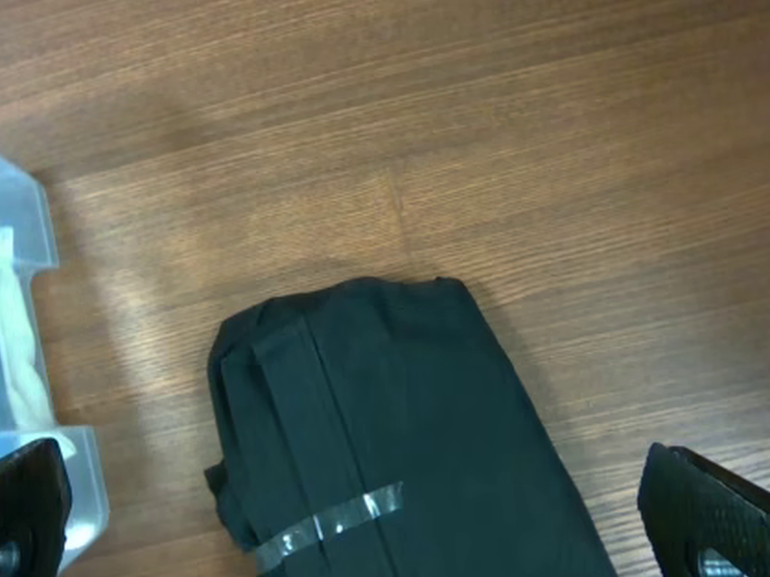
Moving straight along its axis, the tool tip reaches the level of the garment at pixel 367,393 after 7.2 in.
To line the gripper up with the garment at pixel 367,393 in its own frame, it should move 0.1 in left and 5.0 in down.
